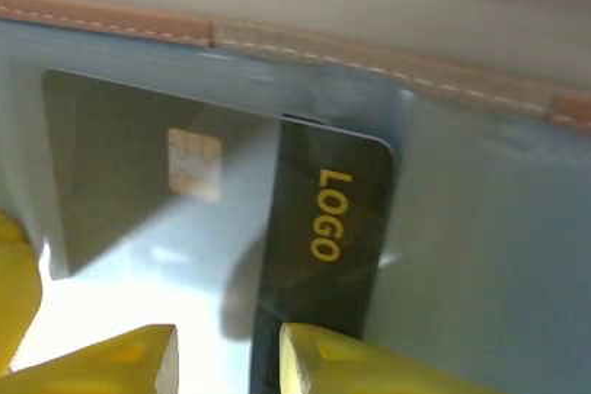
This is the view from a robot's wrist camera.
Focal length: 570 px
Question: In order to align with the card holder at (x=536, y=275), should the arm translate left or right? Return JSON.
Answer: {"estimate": "right"}

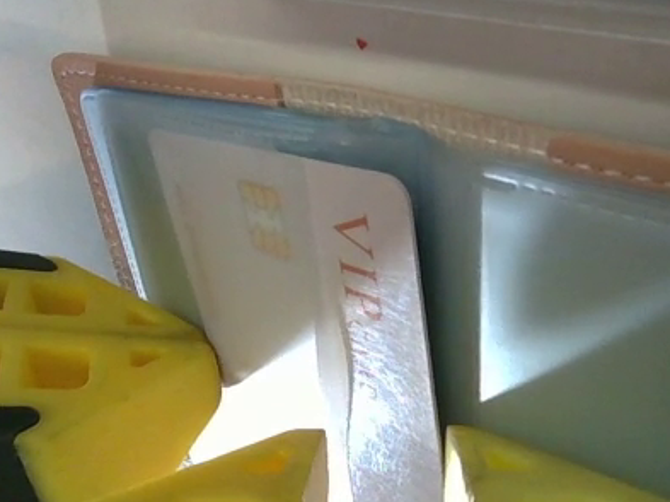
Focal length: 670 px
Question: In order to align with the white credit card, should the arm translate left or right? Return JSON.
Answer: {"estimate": "left"}

